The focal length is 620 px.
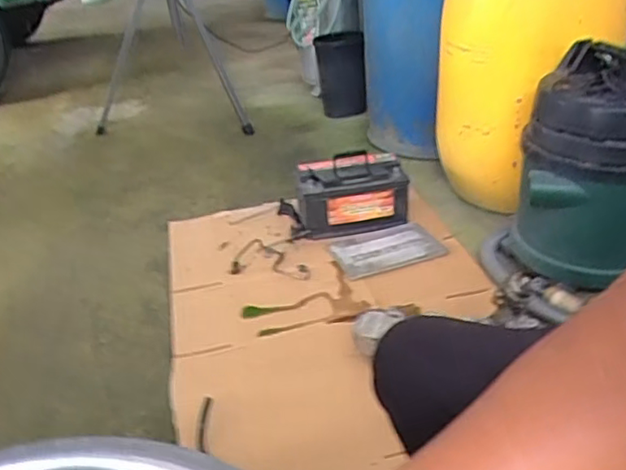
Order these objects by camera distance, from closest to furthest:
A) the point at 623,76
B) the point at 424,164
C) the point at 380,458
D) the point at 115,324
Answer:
1. the point at 380,458
2. the point at 623,76
3. the point at 115,324
4. the point at 424,164

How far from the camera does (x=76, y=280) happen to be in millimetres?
1656

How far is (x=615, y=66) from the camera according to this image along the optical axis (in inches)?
51.33

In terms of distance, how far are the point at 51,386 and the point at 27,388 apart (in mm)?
49

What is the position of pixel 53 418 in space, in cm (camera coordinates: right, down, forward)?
(-52.2, 36.9, 123.7)

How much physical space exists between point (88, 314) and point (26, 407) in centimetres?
32.3

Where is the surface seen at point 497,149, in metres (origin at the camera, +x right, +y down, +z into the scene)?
(0.508, -0.236, 1.691)

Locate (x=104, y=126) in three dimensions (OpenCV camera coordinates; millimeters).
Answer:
(-875, -456, 2582)

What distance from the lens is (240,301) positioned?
1.53m

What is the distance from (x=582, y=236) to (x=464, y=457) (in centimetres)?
111.9

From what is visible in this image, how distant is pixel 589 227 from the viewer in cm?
131.6

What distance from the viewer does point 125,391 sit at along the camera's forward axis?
1.31 m

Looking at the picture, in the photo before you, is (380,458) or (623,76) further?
(623,76)

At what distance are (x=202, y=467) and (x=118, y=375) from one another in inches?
36.24

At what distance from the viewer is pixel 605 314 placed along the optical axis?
1.137 feet

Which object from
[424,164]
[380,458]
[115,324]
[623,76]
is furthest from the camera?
[424,164]

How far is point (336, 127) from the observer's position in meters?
2.62

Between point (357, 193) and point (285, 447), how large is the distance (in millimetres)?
791

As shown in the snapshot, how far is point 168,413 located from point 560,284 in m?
0.92

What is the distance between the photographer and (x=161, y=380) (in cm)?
133.4

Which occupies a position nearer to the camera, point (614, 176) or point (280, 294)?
point (614, 176)

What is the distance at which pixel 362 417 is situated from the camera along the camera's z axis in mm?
1174
